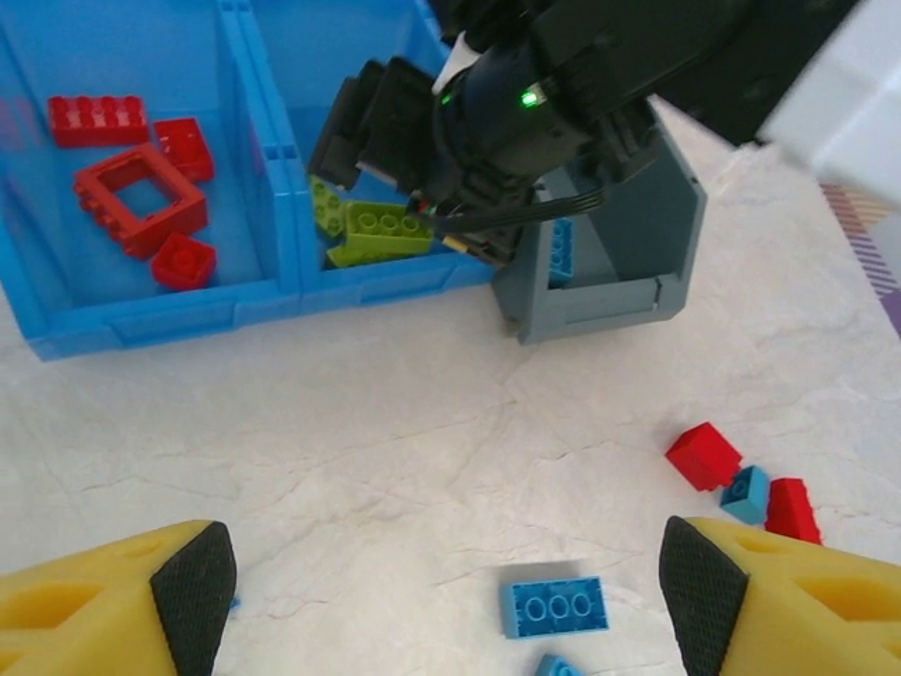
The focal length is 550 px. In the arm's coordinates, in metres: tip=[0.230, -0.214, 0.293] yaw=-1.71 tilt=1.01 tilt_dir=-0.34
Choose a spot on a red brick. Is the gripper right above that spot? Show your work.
Red brick: at (701, 455)
Spot straight below the gripper: (296, 627)
Offset right in the picture: about 0.283 m
Offset up in the picture: about 0.117 m
Picture right, in the arm's axes = (cos(yaw), sin(yaw)) = (cos(-1.71), sin(-1.71)) = (-0.139, -0.990)
Picture up, in the arm's axes = (-sin(yaw), cos(yaw)) = (0.990, -0.139)
Move = offset right * picture right + offset up * picture up = 0.283 * (-0.139, -0.990) + 0.117 * (0.990, -0.139) = (0.076, -0.296) m
Goal = tip + move = (0.230, -0.214) + (0.076, -0.296) = (0.306, -0.510) m
Length of the move = sqrt(0.076^2 + (-0.296)^2) = 0.306 m
Lined up (within 0.02 m)? 0.306 >= 0.02, so no
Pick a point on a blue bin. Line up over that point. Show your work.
Blue bin: at (169, 317)
Spot straight below the gripper: (296, 627)
Offset right in the picture: about -0.099 m
Offset up in the picture: about 0.162 m
Picture right, in the arm's axes = (cos(yaw), sin(yaw)) = (cos(-1.71), sin(-1.71)) = (-0.139, -0.990)
Picture up, in the arm's axes = (-sin(yaw), cos(yaw)) = (0.990, -0.139)
Move = offset right * picture right + offset up * picture up = -0.099 * (-0.139, -0.990) + 0.162 * (0.990, -0.139) = (0.174, 0.075) m
Goal = tip + move = (0.230, -0.214) + (0.174, 0.075) = (0.404, -0.139) m
Length of the move = sqrt(0.174^2 + 0.075^2) = 0.189 m
Lined up to begin with (within 0.02 m)? 0.189 >= 0.02, so no
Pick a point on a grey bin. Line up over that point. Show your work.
Grey bin: at (606, 303)
Spot straight below the gripper: (296, 627)
Offset right in the picture: about 0.200 m
Offset up in the picture: about 0.222 m
Picture right, in the arm's axes = (cos(yaw), sin(yaw)) = (cos(-1.71), sin(-1.71)) = (-0.139, -0.990)
Picture up, in the arm's axes = (-sin(yaw), cos(yaw)) = (0.990, -0.139)
Move = offset right * picture right + offset up * picture up = 0.200 * (-0.139, -0.990) + 0.222 * (0.990, -0.139) = (0.192, -0.229) m
Goal = tip + move = (0.230, -0.214) + (0.192, -0.229) = (0.422, -0.443) m
Length of the move = sqrt(0.192^2 + (-0.229)^2) = 0.299 m
Lined up to begin with (within 0.02 m)? 0.299 >= 0.02, so no
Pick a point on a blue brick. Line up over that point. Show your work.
Blue brick: at (553, 606)
Spot straight below the gripper: (296, 627)
Offset right in the picture: about 0.158 m
Offset up in the picture: about 0.013 m
Picture right, in the arm's axes = (cos(yaw), sin(yaw)) = (cos(-1.71), sin(-1.71)) = (-0.139, -0.990)
Picture up, in the arm's axes = (-sin(yaw), cos(yaw)) = (0.990, -0.139)
Move = offset right * picture right + offset up * picture up = 0.158 * (-0.139, -0.990) + 0.013 * (0.990, -0.139) = (-0.009, -0.158) m
Goal = tip + move = (0.230, -0.214) + (-0.009, -0.158) = (0.221, -0.372) m
Length of the move = sqrt((-0.009)^2 + (-0.158)^2) = 0.158 m
Lined up to begin with (within 0.02 m)? 0.158 >= 0.02, so no
